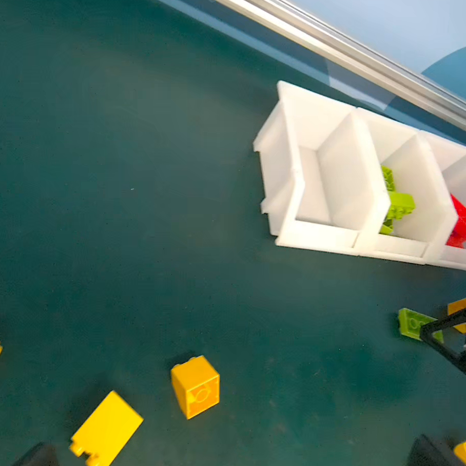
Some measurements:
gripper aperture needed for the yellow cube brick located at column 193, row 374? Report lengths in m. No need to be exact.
0.04 m
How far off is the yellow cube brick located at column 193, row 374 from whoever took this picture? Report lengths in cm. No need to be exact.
29 cm
